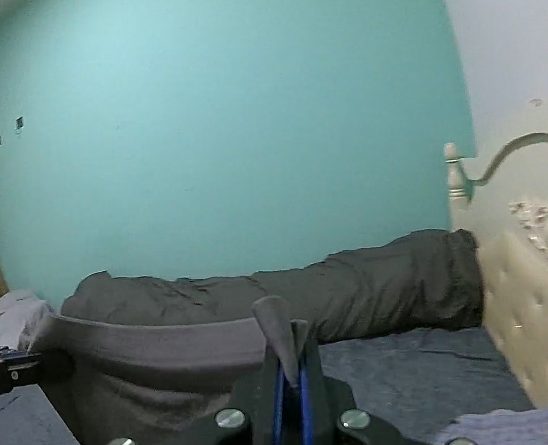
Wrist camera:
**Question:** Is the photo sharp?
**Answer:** Not very; it looks a bit soft and low in detail.

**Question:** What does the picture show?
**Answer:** A gripper holds up a dark grey piece of fabric over a bed with a cream headboard, with a rolled-up dark cover along a turquoise wall.

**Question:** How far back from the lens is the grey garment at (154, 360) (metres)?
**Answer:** 0.144

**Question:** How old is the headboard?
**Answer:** The photo can't show how old the headboard is.

